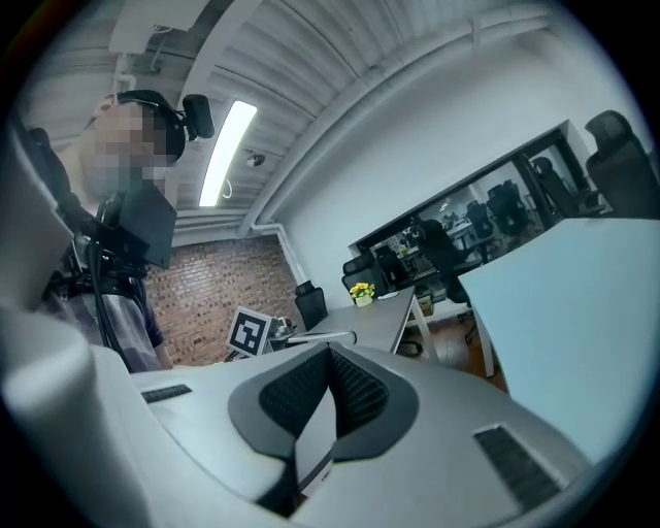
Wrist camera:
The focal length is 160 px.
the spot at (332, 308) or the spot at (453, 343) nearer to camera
the spot at (453, 343)
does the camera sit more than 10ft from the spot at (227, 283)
no
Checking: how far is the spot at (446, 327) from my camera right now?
4.5ft
